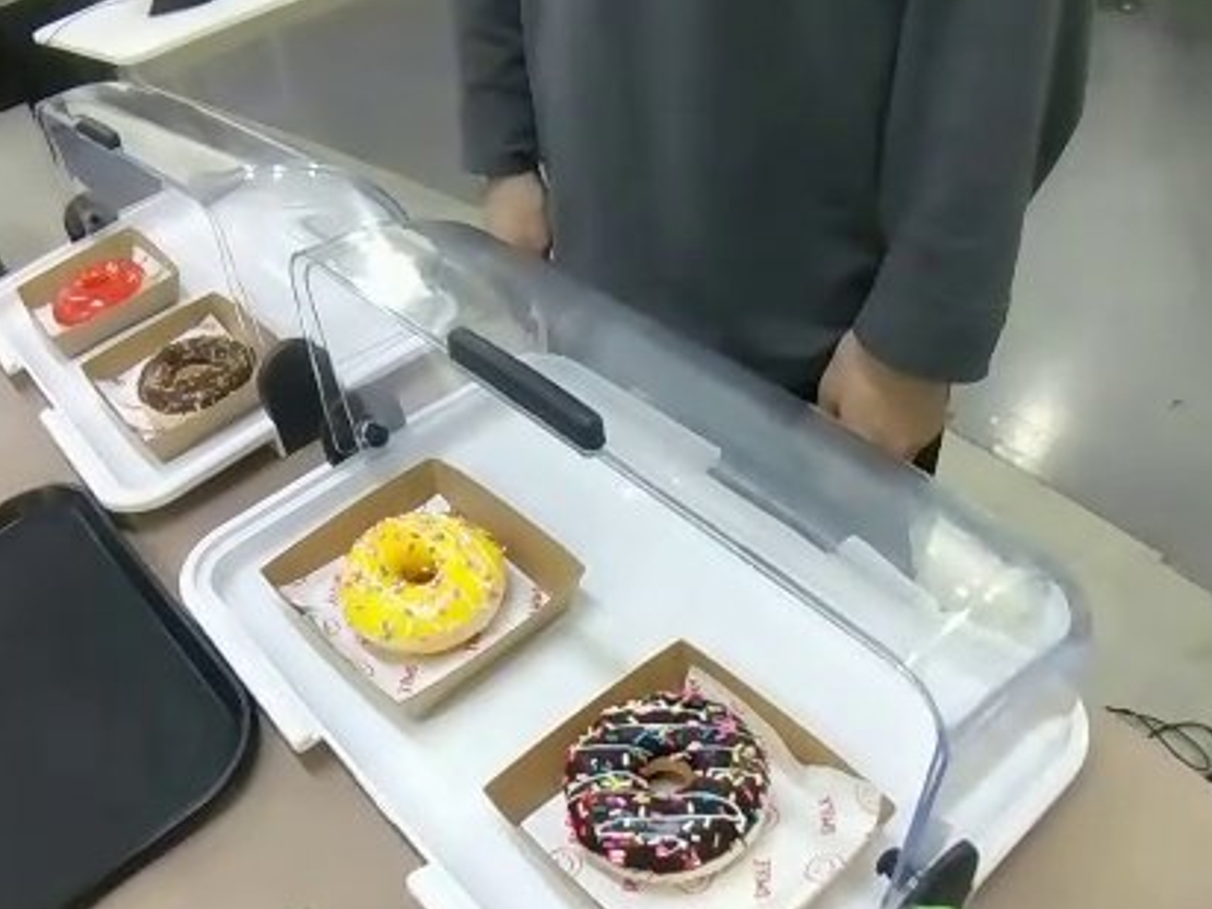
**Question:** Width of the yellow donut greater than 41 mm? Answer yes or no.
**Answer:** yes

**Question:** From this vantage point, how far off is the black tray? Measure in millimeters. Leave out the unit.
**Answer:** 583

